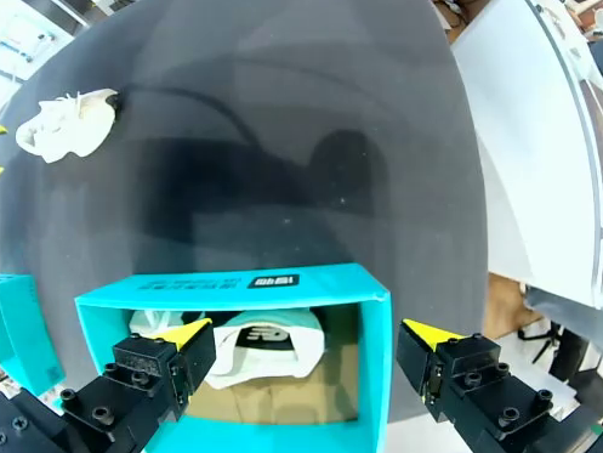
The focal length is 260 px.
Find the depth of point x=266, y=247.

About 14.0 in.

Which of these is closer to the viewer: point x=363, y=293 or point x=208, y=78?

Point x=363, y=293.

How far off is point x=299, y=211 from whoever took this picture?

About 13.9 in.

